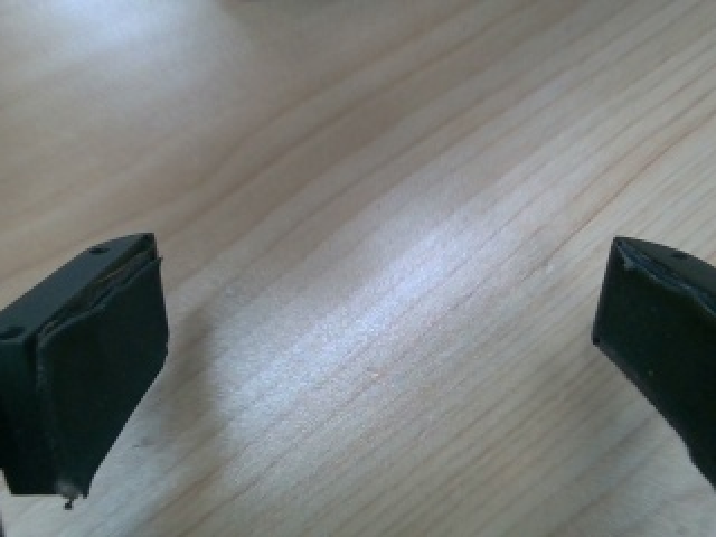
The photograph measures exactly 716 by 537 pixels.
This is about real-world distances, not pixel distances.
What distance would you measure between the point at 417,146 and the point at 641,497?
0.098m

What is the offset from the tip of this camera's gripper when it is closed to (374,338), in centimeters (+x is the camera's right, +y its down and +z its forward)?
(-0.4, 1.4, 0.0)

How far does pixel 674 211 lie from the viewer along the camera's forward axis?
0.128 metres

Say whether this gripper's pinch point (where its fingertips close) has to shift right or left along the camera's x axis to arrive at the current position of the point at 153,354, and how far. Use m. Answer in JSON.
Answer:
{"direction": "left", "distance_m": 0.050}

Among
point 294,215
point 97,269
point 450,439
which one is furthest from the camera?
point 294,215

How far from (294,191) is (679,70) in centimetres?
12.3

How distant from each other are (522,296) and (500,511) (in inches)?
1.89

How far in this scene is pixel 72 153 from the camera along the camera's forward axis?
129 millimetres

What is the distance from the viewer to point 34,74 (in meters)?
0.140

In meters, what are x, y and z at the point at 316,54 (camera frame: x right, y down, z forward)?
(-0.013, -0.065, 0.148)

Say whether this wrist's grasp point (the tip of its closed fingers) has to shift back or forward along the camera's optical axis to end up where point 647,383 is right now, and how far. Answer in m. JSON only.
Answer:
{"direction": "back", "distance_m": 0.028}

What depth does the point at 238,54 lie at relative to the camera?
5.77 inches

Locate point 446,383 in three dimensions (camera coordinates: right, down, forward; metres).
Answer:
(0.020, 0.026, 0.109)

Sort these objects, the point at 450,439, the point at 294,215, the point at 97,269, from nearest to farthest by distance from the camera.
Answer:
the point at 97,269 < the point at 450,439 < the point at 294,215

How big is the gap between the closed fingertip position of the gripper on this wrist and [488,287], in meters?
0.025

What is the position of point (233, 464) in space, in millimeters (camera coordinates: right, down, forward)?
(-26, 41, 100)

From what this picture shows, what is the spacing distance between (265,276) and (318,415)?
0.115 feet

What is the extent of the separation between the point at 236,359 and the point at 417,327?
1.66 inches

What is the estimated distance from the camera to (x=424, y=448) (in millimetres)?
103

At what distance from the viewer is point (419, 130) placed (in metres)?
0.137

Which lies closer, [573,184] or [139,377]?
[139,377]

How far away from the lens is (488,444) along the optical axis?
0.104 meters

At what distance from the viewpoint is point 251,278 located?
0.117 meters

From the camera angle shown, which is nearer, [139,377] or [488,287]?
[139,377]

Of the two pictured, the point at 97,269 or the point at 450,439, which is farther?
the point at 450,439

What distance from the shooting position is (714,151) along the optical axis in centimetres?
13.7
